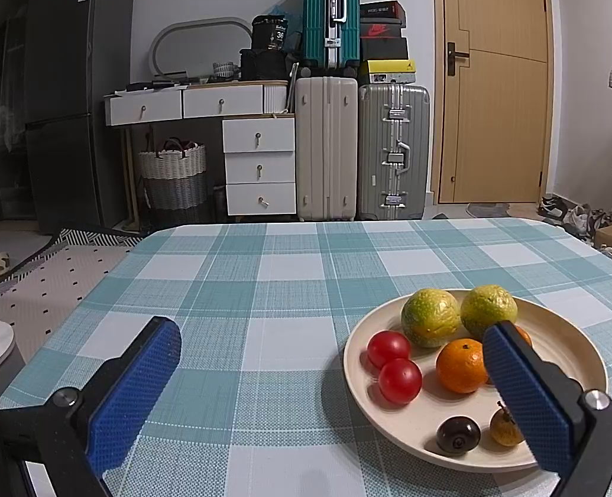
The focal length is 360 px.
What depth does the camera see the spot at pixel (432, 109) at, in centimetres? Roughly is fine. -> About 203 centimetres.
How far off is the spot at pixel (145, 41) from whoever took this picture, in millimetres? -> Roughly 1812 millimetres.
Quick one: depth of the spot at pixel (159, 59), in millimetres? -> That's 1810 millimetres.
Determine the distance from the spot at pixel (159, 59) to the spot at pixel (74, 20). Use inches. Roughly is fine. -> 24 inches or so.
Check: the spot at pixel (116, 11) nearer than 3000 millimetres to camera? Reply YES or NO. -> YES
